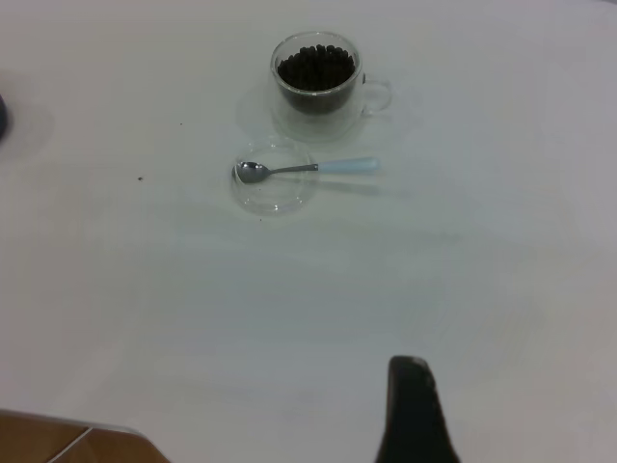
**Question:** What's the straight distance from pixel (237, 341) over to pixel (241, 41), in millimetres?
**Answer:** About 372 mm, straight-line.

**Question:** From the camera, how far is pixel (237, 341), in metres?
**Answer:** I'd say 0.495 m.

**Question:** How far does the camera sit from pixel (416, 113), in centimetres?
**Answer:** Approximately 61.9 cm.

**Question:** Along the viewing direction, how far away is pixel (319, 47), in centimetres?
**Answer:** 58.4 cm, roughly.

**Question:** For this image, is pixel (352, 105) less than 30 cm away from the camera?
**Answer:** no

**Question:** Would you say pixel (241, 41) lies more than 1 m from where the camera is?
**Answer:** no

